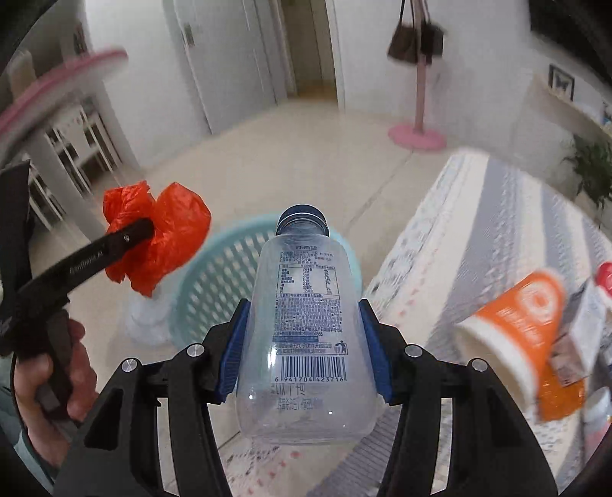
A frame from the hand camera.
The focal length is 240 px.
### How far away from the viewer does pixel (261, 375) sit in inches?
about 3.1 inches

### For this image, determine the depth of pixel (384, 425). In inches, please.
about 5.0 inches

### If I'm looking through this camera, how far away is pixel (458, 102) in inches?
about 39.9 inches

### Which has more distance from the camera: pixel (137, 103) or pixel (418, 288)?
pixel (137, 103)

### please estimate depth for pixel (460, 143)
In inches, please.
about 45.2 inches

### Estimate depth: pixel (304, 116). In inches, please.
about 64.4 inches

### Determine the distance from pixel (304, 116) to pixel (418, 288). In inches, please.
about 70.7 inches

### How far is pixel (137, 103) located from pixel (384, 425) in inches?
about 77.5 inches

